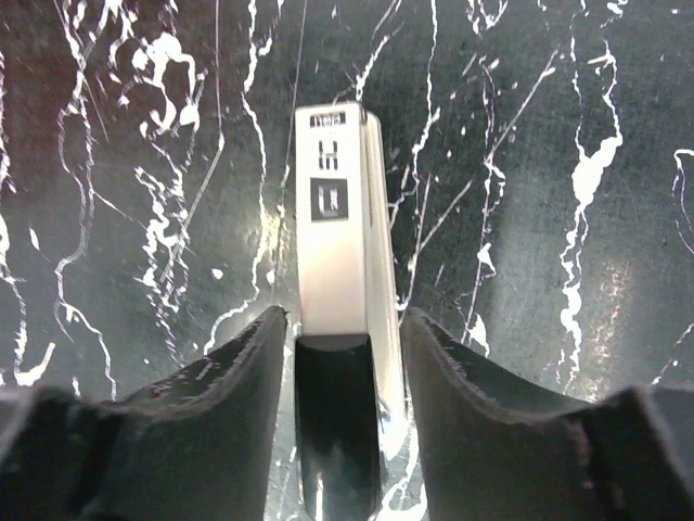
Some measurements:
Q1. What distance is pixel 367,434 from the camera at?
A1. Around 5 inches.

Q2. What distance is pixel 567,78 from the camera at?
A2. Around 6 inches.

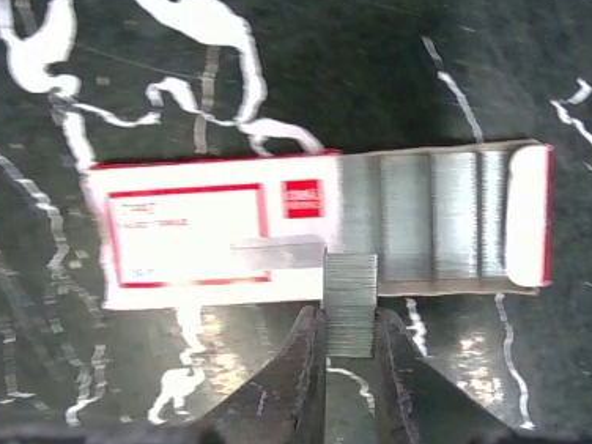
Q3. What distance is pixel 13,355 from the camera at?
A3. Around 8 inches.

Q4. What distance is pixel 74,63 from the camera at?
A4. Around 7 inches.

